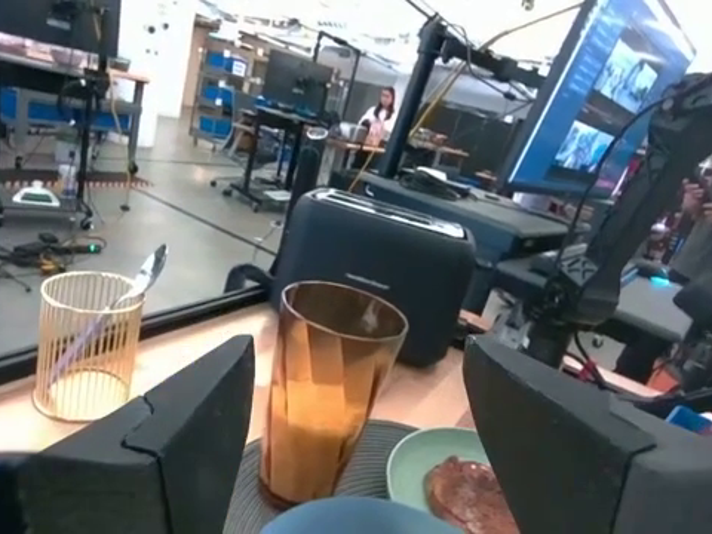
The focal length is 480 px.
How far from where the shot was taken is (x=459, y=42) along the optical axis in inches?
47.24

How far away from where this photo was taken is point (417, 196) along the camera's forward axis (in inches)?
46.09

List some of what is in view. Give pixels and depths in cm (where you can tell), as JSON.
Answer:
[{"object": "small wire cup", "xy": [86, 346]}, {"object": "tumbler", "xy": [328, 393], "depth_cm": 31.1}]

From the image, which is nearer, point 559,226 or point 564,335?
point 564,335

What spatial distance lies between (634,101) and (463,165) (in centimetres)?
367.2

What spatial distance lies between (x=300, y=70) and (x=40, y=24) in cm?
232.2

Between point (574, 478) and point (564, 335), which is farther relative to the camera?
point (564, 335)

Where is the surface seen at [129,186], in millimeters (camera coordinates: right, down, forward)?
(-2100, -751, 4294)

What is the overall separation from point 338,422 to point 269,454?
64mm

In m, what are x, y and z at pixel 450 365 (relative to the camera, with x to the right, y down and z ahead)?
(0.126, 0.134, 0.662)

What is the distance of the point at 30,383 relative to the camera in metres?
0.39

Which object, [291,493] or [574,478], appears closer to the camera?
[574,478]

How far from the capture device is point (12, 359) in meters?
0.39

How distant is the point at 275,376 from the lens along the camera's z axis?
0.33 meters

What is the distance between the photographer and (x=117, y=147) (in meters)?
5.00

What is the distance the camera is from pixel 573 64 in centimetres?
87.8

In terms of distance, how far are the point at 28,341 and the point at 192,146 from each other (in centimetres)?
421.3

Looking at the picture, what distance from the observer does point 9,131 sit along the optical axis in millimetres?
3224
